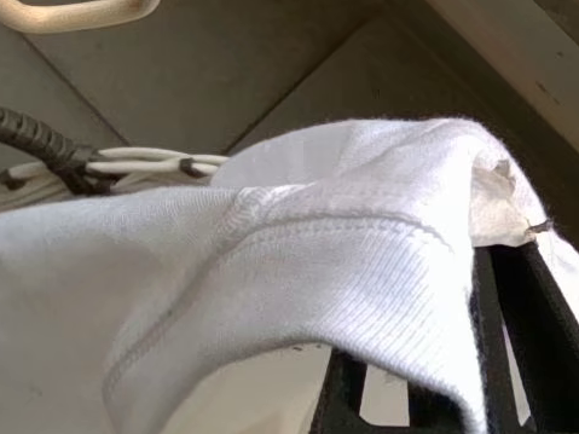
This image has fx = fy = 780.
### At what distance from the camera does the spot at (x=317, y=87) appear (cm)? Digits only.
64.9

### how far away is the spot at (x=337, y=75) from the spot at (x=559, y=201)
Report lengths in cm. Digits only.
21.0

### Determine whether the spot at (x=559, y=201) is located at a distance greater than 100 cm from the camera. Return a boolean.
False

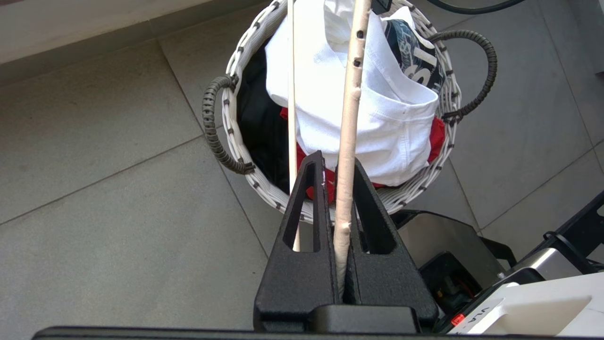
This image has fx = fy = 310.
### At what distance from the camera does the spot at (x=415, y=107) appear (cm)? Digits only.
35.9

### how far away is the spot at (x=140, y=253) from the spot at (x=162, y=183)
Report lengths in cm. Digits only.
15.6

### Determine whether the spot at (x=381, y=176) is located at a distance greater than 30 cm from the camera. Return a boolean.
True

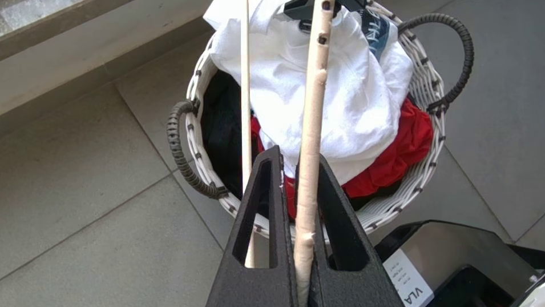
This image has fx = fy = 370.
### At what distance from the camera does the spot at (x=56, y=147) appear (cm)? Digits only.
72.1

### how far away is the spot at (x=56, y=147) from the spot at (x=471, y=127)
Report lengths in cm. Digits only.
97.1

### Determine whether the spot at (x=163, y=110) is located at a distance greater than 40 cm from the camera. Return a boolean.
True

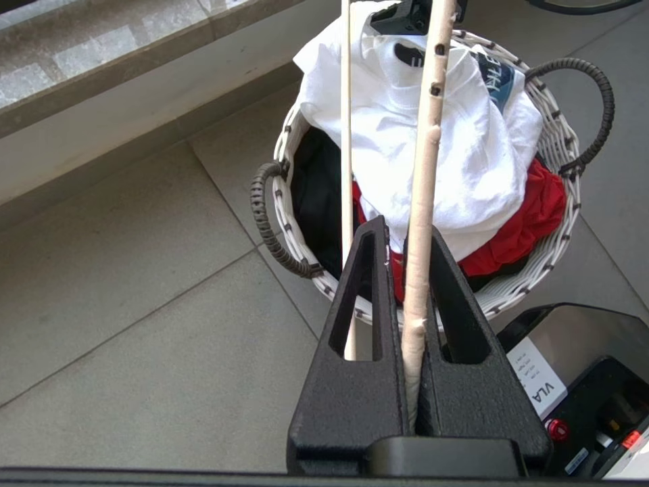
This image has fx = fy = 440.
### At what distance from the camera does the spot at (x=238, y=132) appear (cm)? Digits only.
81.8

### how far away is the spot at (x=238, y=132) from the spot at (x=620, y=339)
Report lengths in cm. Digits only.
69.9

### Determine whether the spot at (x=458, y=233) is located at a distance greater than 20 cm from the camera. Return a boolean.
True

